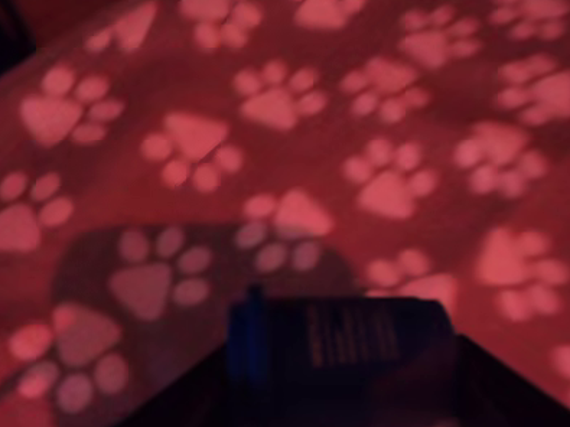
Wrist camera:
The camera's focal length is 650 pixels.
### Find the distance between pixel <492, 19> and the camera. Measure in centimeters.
Depth: 27.2 cm.

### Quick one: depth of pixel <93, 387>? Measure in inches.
Roughly 7.8 in from the viewpoint.

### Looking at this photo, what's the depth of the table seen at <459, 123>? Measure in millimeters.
Close to 247 mm.

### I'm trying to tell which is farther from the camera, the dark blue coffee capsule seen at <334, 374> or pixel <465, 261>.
Pixel <465, 261>, by depth.

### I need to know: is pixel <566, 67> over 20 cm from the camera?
Yep.

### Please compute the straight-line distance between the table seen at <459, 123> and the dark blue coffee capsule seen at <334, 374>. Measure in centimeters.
About 16.1 cm, straight-line.

